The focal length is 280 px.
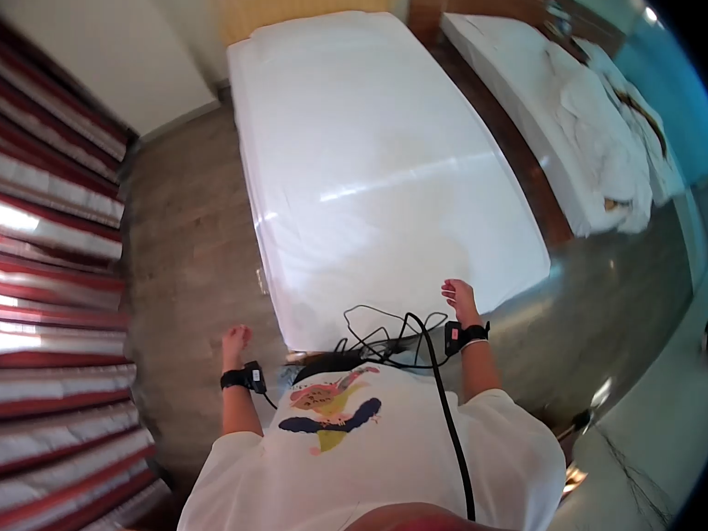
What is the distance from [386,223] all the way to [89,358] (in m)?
1.46

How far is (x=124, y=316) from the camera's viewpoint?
49.09 inches

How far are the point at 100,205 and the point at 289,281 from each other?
1.25 meters

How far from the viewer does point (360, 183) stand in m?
1.07

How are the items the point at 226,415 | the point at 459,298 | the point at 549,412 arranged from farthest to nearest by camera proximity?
1. the point at 549,412
2. the point at 459,298
3. the point at 226,415

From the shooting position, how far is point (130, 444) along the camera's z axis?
883 mm

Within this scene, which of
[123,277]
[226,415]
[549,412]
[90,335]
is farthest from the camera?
[123,277]

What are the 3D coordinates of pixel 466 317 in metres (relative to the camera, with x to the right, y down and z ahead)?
(0.252, 0.111, 0.582)

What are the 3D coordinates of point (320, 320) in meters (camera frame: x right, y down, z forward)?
(-0.118, 0.194, 0.982)

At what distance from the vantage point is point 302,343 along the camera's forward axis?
0.98 metres

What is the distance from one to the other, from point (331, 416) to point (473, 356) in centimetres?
33.8

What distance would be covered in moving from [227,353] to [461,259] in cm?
86.5

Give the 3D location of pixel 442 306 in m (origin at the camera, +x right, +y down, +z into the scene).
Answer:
(0.321, 0.144, 0.982)

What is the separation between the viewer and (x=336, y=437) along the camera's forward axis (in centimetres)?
25.2

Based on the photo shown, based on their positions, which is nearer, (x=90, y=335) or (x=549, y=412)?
(x=90, y=335)

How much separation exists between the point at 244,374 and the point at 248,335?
12.4 centimetres

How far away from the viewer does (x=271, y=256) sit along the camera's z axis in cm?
102.9

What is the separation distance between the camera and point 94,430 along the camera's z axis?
728 mm

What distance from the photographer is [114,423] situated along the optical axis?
848 millimetres

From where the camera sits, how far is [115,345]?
3.474ft

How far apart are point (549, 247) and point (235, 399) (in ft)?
6.54

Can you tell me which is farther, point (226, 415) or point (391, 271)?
point (391, 271)

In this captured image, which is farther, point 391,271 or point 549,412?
point 549,412
